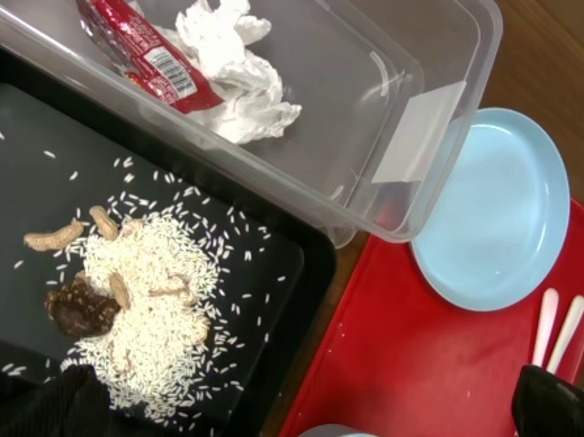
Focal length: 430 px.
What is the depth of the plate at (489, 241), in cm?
42.1
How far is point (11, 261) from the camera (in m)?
0.27
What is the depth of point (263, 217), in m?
0.32
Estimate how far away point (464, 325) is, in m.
0.41
